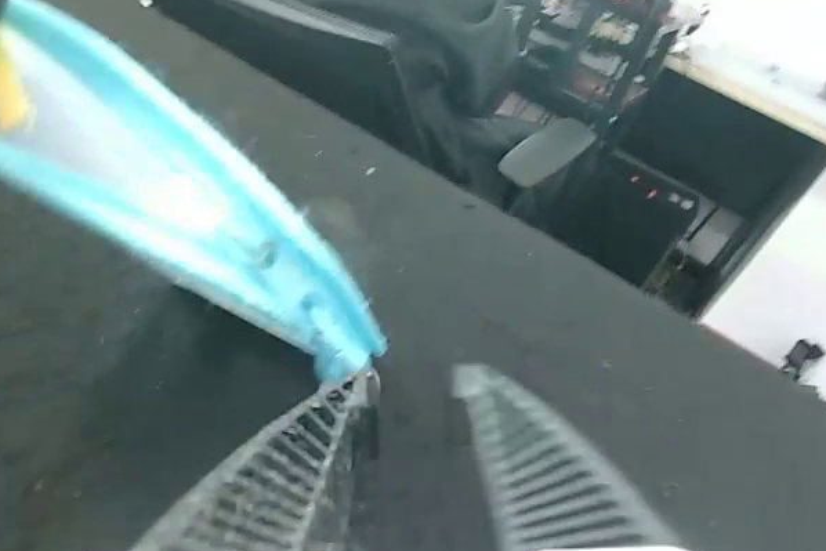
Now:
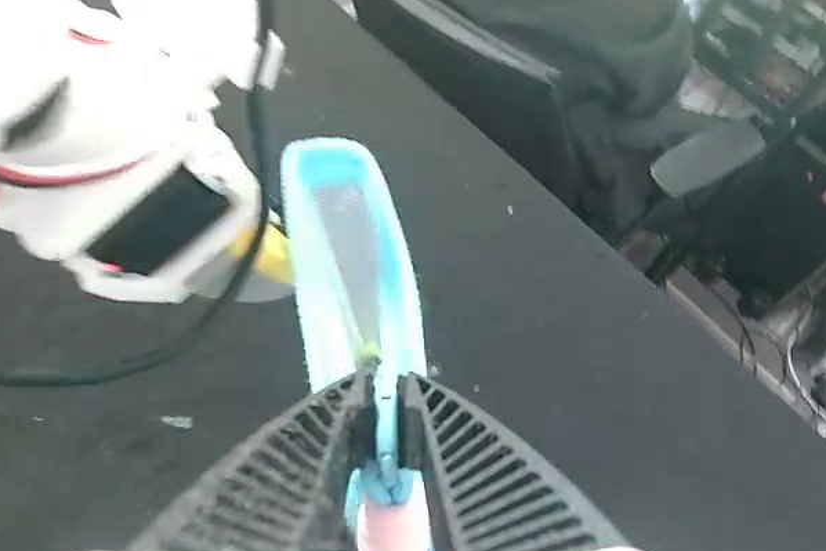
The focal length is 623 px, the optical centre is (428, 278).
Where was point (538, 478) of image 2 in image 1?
on the gripper
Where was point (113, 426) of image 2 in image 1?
out of view
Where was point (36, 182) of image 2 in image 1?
out of view
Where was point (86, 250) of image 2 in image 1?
out of view
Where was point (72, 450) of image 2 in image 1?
out of view
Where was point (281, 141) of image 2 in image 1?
hidden
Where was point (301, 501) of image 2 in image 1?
on the gripper
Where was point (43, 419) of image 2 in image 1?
out of view
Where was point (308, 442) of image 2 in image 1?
on the gripper
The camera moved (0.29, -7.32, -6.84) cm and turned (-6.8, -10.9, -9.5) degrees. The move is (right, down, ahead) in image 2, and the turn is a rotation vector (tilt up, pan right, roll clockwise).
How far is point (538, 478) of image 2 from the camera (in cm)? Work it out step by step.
Match in image 1: it moves with the camera, so can't triangulate
Estimated depth ≈ 9.9 cm
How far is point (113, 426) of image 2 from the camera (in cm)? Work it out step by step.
Match in image 1: out of view, so can't triangulate
Estimated depth ≈ 32.8 cm
